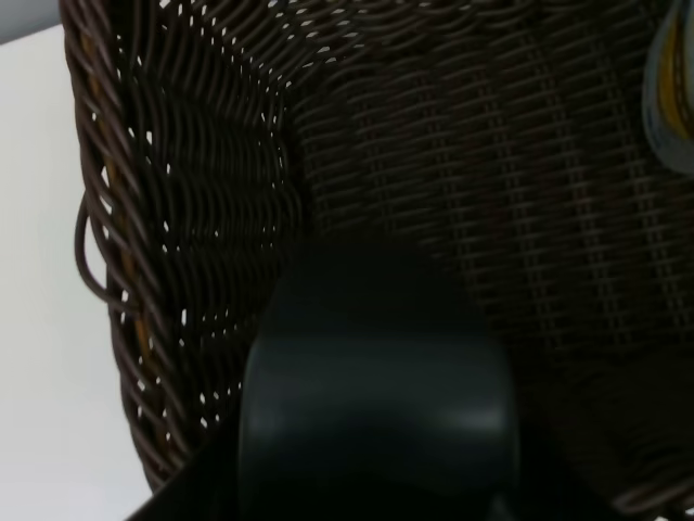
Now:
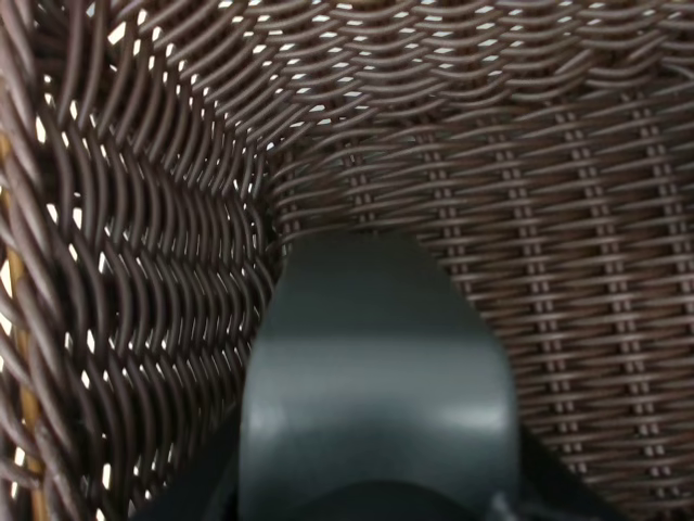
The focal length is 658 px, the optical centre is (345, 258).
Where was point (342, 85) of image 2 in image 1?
[341, 27]
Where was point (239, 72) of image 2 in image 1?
[258, 23]
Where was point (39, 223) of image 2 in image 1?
[126, 140]
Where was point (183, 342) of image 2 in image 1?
[231, 235]
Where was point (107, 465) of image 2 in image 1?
[185, 310]
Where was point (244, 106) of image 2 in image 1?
[264, 52]
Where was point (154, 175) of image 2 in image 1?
[200, 110]
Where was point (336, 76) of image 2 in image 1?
[336, 20]
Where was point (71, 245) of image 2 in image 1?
[147, 157]
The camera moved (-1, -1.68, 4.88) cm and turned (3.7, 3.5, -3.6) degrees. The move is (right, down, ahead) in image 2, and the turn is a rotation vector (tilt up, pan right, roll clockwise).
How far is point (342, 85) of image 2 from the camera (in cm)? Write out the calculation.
Match in image 1: (341, 27)
Lens distortion: small
Corrected for the turn = (341, 27) rotated by (-3.7, -3.5, 3.6) degrees = (314, 72)
Parallax in x = 314 − 342 = -28 px
Pixels from centre = 314 − 345 = -31 px
Depth = (focal length × move right − pixels from centre × move ahead) / parallax = (658 × (-1) − (-31) × 4.88) / (-28) = (-658 − (-151.28)) / (-28) = -506.72 / (-28) = 18.1 cm
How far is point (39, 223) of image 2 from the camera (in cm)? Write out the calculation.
Match in image 1: (126, 140)
Lens distortion: small
Corrected for the turn = (126, 140) rotated by (-3.7, -3.5, 3.6) degrees = (90, 166)
Parallax in y = 166 − 223 = -57 px
Pixels from centre = 166 − 258 = -92 px
Depth = (focal length × move down − pixels from centre × move ahead) / parallax = (658 × (-1.68) − (-92) × 4.88) / (-57) = (-1105.44 − (-448.96)) / (-57) = -656.48 / (-57) = 11.5 cm
